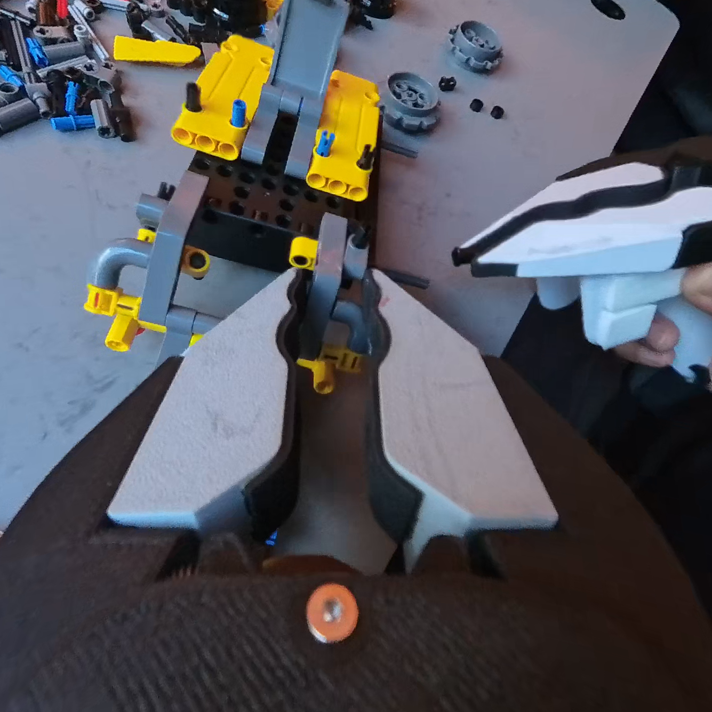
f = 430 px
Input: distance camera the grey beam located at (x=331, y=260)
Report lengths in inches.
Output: About 5.2 in
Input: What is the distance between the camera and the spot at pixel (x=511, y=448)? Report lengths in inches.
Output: About 3.1 in
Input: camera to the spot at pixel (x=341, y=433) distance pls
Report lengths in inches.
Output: About 6.3 in
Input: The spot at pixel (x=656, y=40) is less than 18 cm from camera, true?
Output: No
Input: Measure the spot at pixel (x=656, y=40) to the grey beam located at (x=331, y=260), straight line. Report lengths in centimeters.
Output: About 43.2 cm
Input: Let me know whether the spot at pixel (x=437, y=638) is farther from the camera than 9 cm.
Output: No
